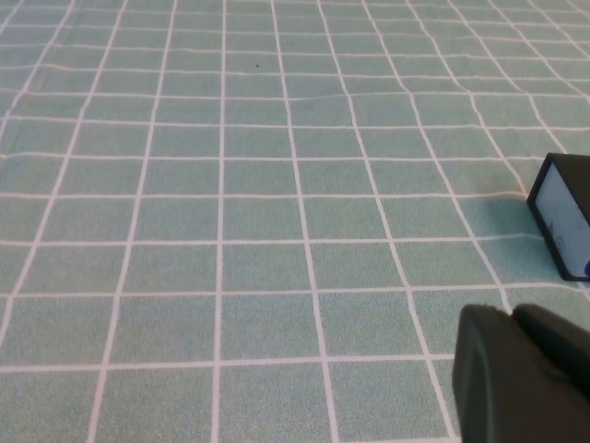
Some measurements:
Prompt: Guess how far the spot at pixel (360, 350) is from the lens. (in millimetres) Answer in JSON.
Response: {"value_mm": 259}

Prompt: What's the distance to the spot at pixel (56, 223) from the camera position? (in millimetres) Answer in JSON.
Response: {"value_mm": 314}

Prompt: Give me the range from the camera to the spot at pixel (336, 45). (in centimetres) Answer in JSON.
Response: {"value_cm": 51.5}

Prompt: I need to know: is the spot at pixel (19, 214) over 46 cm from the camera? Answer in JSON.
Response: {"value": false}

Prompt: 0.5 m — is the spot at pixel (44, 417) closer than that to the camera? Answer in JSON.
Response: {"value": true}

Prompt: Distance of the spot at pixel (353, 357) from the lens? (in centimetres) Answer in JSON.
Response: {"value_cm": 25.6}

